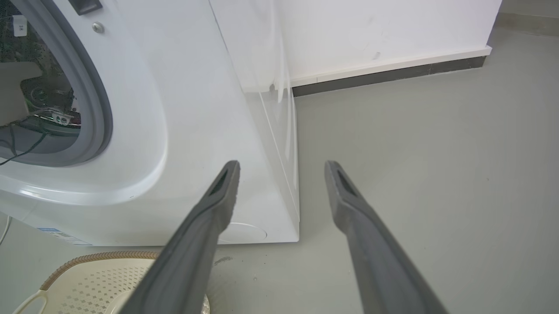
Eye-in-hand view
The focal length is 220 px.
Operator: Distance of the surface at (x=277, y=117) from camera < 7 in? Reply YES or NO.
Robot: NO
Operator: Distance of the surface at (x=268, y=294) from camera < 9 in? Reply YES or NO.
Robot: NO
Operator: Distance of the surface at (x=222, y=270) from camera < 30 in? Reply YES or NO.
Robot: YES
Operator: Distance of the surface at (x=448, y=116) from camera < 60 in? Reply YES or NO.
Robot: YES
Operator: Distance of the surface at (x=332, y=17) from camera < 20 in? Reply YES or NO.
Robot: NO
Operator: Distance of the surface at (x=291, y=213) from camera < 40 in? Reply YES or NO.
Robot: YES
